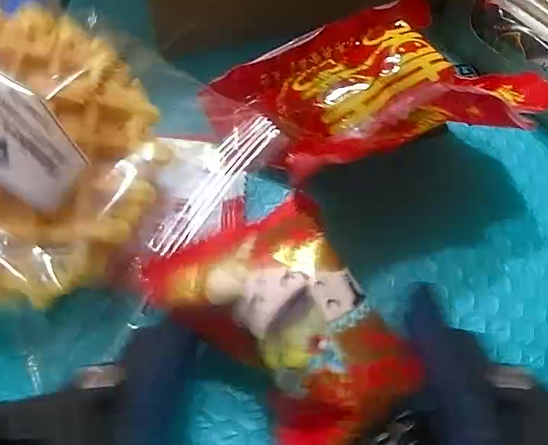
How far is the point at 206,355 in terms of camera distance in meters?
0.122

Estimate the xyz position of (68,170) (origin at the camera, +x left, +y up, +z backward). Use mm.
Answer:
(52, 12, -104)

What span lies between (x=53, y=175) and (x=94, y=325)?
0.048 meters

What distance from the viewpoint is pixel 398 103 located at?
4.51 inches

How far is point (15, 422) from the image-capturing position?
0.226ft

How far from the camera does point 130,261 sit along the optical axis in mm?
129

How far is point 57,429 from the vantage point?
0.222 ft

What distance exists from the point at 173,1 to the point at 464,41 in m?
0.125

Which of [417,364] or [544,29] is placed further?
[544,29]

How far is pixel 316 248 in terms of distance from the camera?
104mm

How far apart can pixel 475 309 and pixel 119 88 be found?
0.124m

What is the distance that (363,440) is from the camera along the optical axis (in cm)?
11.0

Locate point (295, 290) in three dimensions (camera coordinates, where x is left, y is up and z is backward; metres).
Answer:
(-0.005, -0.015, -0.097)

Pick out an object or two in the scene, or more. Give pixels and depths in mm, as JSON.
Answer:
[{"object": "small red packet", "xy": [302, 337], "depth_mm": 95}]

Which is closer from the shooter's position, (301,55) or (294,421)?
(294,421)

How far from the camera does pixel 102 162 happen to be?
110 millimetres

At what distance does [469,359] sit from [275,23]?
0.150 meters
